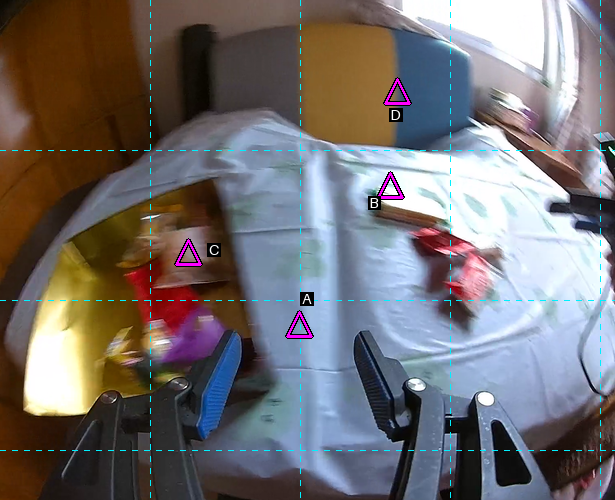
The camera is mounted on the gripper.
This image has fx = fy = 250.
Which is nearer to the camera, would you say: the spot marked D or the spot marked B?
spot marked B
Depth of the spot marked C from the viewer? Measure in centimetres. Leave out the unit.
22.8
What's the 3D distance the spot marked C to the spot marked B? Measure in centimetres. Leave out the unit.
30.7
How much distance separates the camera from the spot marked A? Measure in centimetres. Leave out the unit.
21.3
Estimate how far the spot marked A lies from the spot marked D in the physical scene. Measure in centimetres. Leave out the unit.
99.3
